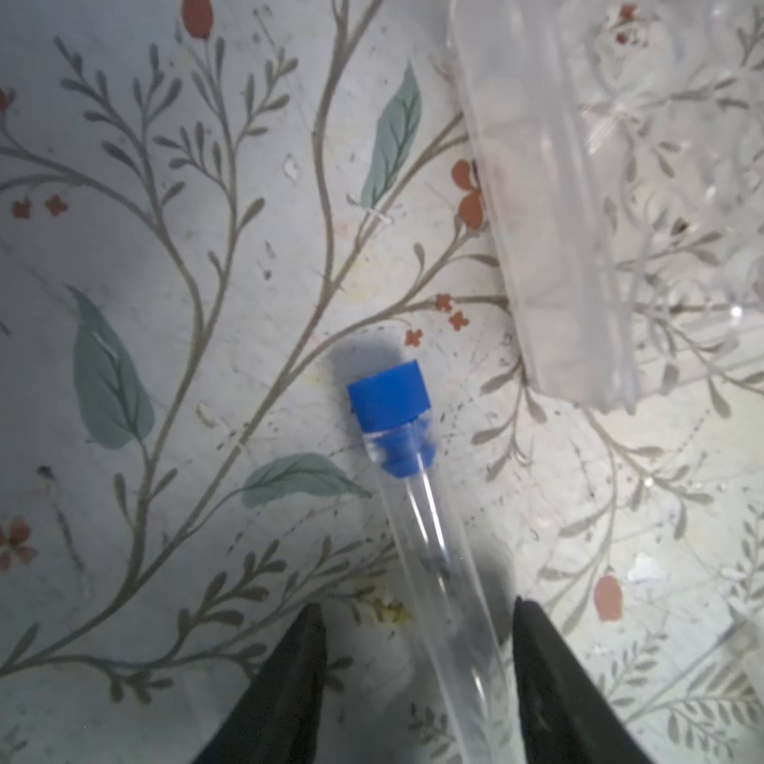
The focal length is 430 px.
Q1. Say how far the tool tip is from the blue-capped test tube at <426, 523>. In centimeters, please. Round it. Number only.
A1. 2

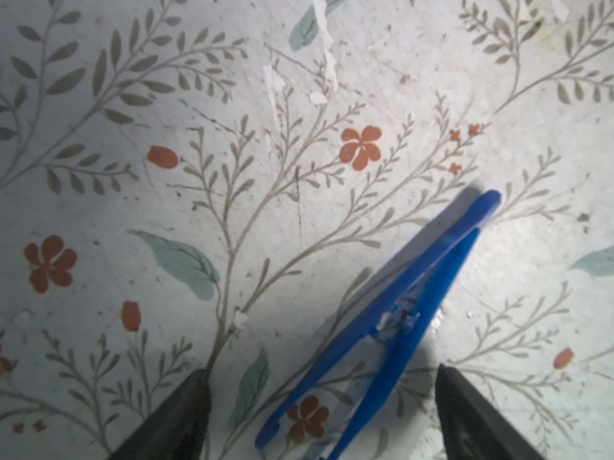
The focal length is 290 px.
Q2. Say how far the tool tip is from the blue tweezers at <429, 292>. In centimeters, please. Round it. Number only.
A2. 5

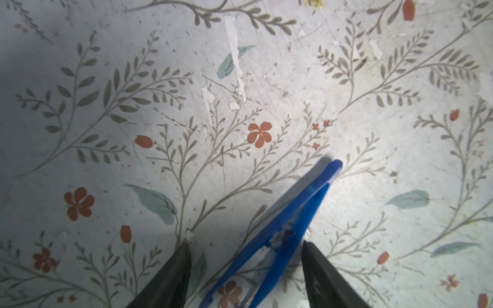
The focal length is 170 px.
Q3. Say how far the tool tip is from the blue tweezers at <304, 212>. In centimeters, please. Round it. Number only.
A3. 4

